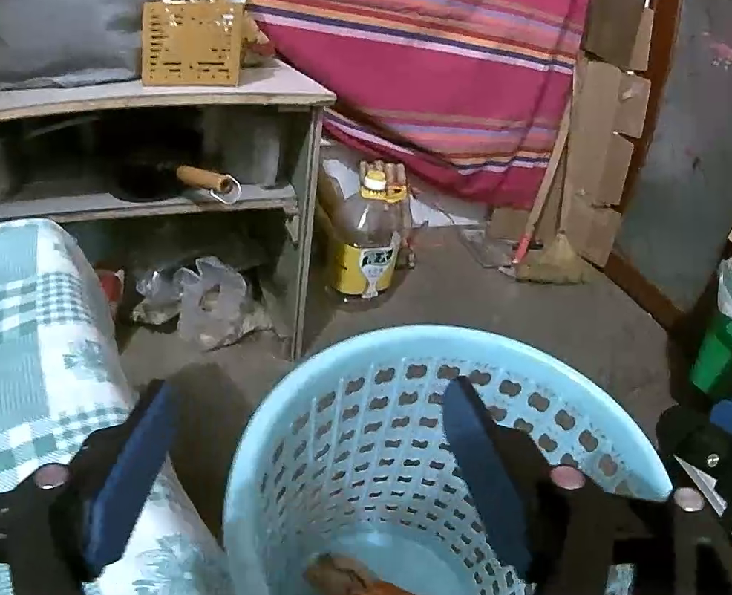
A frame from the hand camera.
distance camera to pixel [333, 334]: 1.060 metres
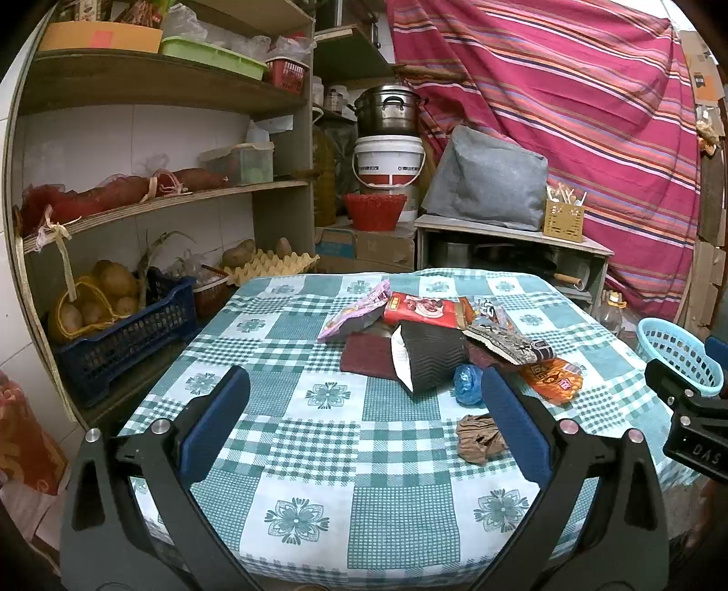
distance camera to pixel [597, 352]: 0.320 metres
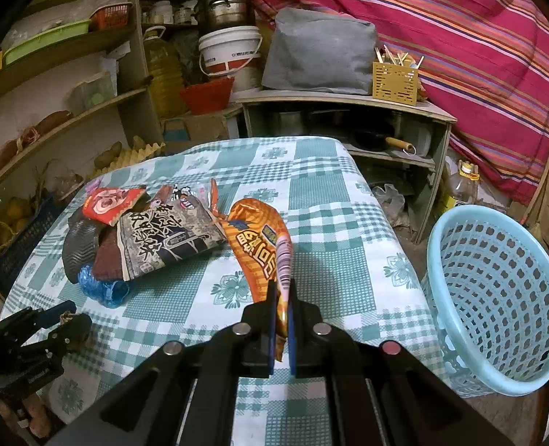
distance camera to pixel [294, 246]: 0.233 metres
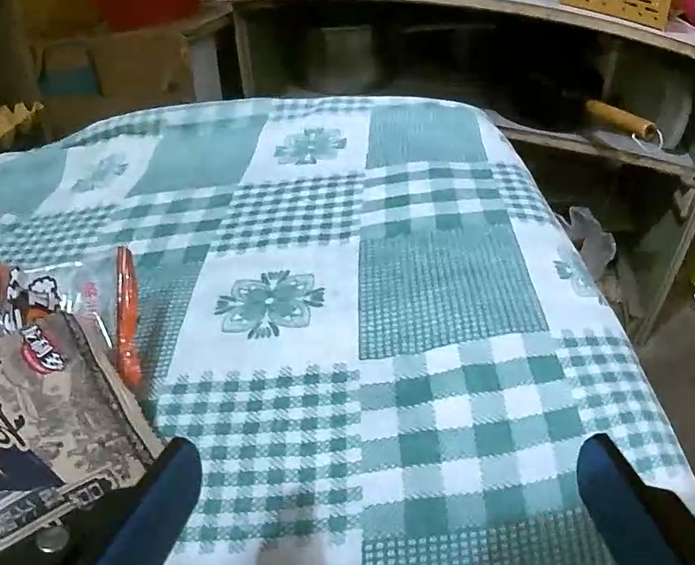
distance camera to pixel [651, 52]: 0.584 metres
